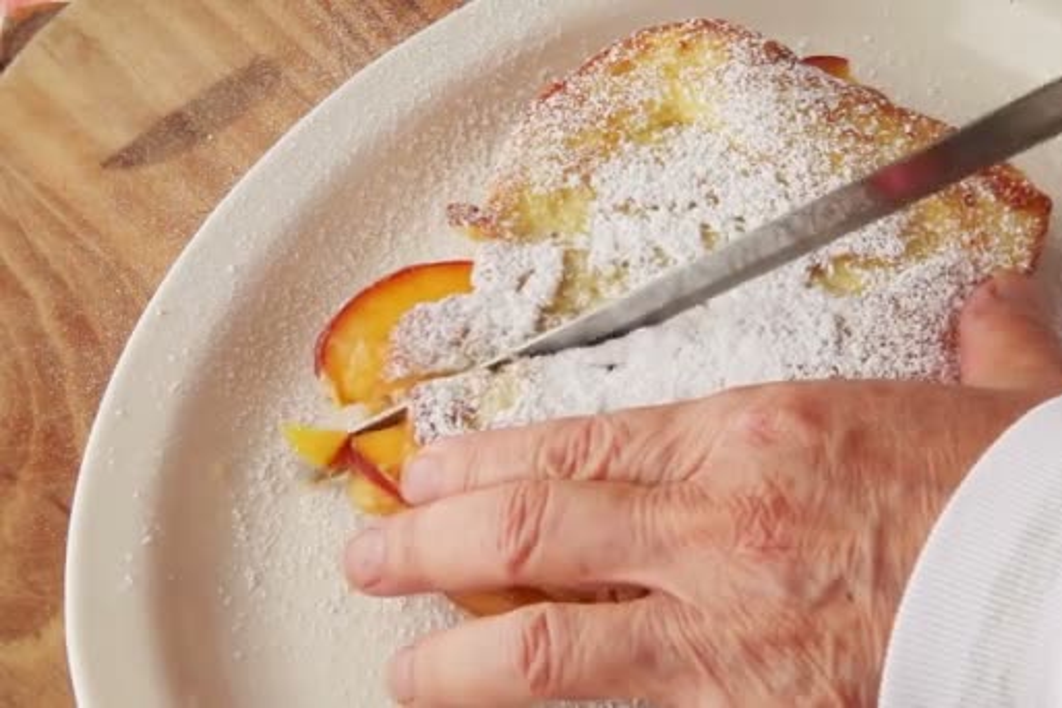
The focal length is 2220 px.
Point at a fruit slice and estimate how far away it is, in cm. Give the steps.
Pixel: (375, 326)
Opposite edges: (326, 384), (446, 261)
Apparent size = √((446 − 326)² + (384 − 261)²) = 172 px
Physical size ≈ 4.3 cm
Depth = focal length × physical size ÷ apparent size = 2220 × 4.3 ÷ 172 = 55.5 cm
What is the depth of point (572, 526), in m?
0.471
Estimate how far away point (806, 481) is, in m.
0.465
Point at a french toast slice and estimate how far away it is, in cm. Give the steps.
Pixel: (675, 205)
Opposite edges: (402, 317), (1011, 168)
Apparent size = √((1011 − 402)² + (317 − 168)²) = 627 px
Physical size ≈ 15.5 cm
Depth = focal length × physical size ÷ apparent size = 2220 × 15.5 ÷ 627 = 54.9 cm
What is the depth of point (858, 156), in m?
0.551
